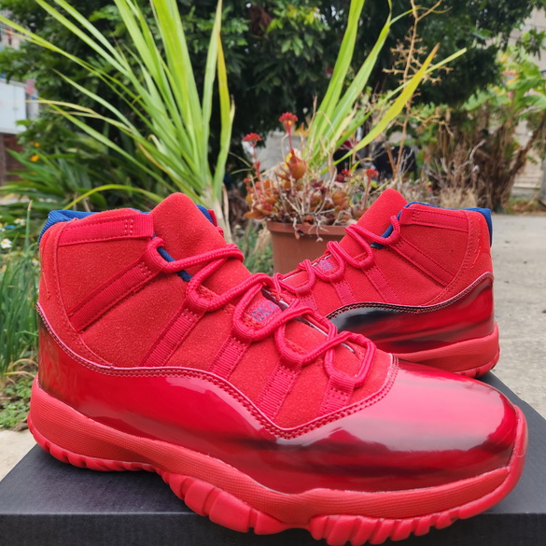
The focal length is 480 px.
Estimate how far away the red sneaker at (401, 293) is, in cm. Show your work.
Edge pixels: (275, 275), (493, 275)
Physical size parallel to the image plane ≈ 20.7 cm
Size in pixels = 493 − 275 = 218 px
Depth = focal length × physical size ÷ size in pixels = 480 × 20.7 ÷ 218 = 45.6 cm
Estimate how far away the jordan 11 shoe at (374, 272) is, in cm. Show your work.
Edge pixels: (273, 276), (493, 276)
Physical size parallel to the image plane ≈ 20.9 cm
Size in pixels = 493 − 273 = 220 px
Depth = focal length × physical size ÷ size in pixels = 480 × 20.9 ÷ 220 = 45.6 cm
